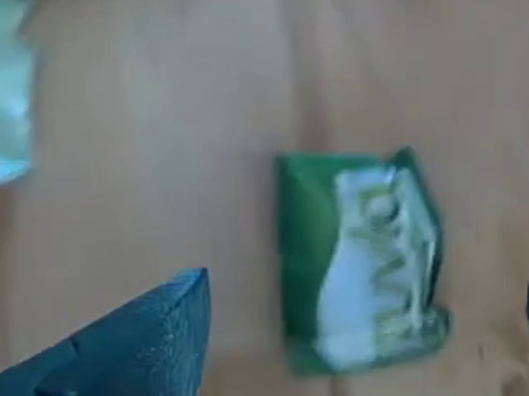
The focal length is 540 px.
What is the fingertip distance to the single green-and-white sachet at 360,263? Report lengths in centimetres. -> around 0.8 centimetres
